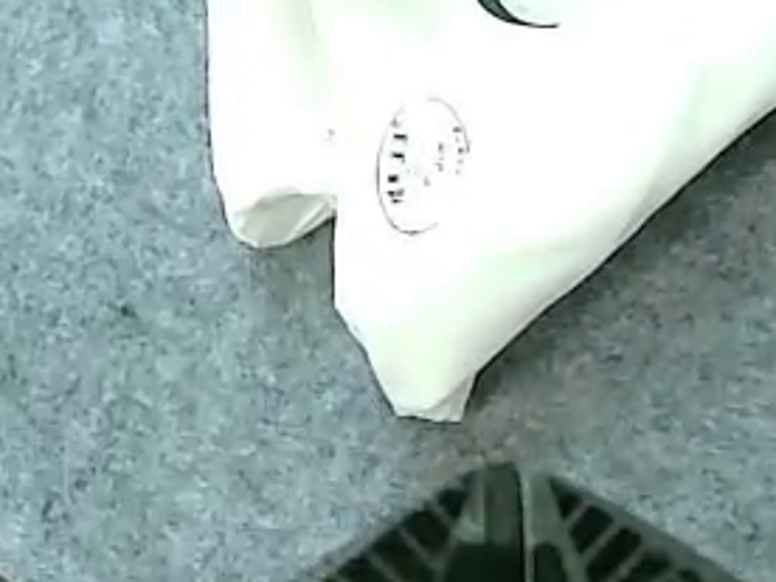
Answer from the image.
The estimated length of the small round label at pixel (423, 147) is 25 millimeters.
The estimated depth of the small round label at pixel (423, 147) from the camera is 237 millimeters.
